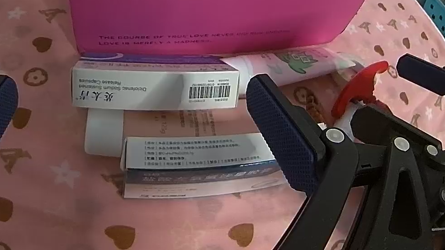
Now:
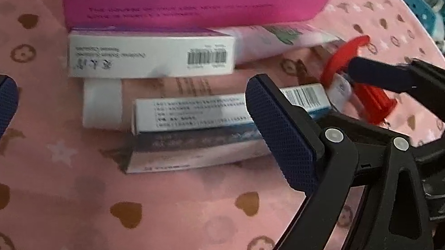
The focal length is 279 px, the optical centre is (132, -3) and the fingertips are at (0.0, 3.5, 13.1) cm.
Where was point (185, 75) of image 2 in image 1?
[187, 108]
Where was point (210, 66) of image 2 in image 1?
[213, 100]
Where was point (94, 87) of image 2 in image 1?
[97, 117]
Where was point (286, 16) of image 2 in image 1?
[303, 40]
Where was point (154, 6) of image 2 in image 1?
[165, 33]
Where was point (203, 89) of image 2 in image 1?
[206, 122]
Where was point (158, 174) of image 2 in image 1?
[155, 201]
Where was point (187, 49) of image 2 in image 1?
[190, 84]
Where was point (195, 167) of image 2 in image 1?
[192, 197]
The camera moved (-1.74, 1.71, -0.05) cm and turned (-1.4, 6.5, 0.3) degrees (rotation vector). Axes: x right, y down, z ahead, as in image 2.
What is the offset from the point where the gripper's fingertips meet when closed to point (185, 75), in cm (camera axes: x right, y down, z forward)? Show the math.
In image 1: (187, 108)
Lens distortion: small
Corrected for the turn = (187, 108) rotated by (1.4, -6.5, -0.3) degrees = (155, 98)
Shift in x = 155 - 185 = -30 px
Pixels from centre = 155 - 132 = 23 px
Depth = (focal length · move right - pixels from centre · move ahead) / shift = (279 · (-1.74) - 23 · (-0.05)) / (-30) = (-485.46 - (-1.15)) / (-30) = -484.31 / (-30) = 16.1 cm
Right of the camera ≈ 3.2 cm
Down from the camera ≈ 4.7 cm
Offset = (right, down, depth) - fingertips = (3.2, 4.7, 16.1) - (0.0, 3.5, 13.1) = (3.2, 1.2, 3.0) cm
Would closing now pinch that exact spot? no
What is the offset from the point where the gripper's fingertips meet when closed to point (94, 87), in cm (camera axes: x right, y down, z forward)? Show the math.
In image 1: (97, 117)
Lens distortion: significant, but it mostly cancels in the depth
Corrected for the turn = (97, 117) rotated by (1.4, -6.5, -0.3) degrees = (65, 112)
Shift in x = 65 - 94 = -29 px
Pixels from centre = 65 - 132 = -67 px
Depth = (focal length · move right - pixels from centre · move ahead) / shift = (279 · (-1.74) - (-67) · (-0.05)) / (-29) = (-485.46 - 3.35) / (-29) = -488.81 / (-29) = 16.9 cm
Right of the camera ≈ -2.4 cm
Down from the camera ≈ 5.7 cm
Offset = (right, down, depth) - fingertips = (-2.4, 5.7, 16.9) - (0.0, 3.5, 13.1) = (-2.4, 2.2, 3.8) cm
Would closing now pinch that exact spot? no
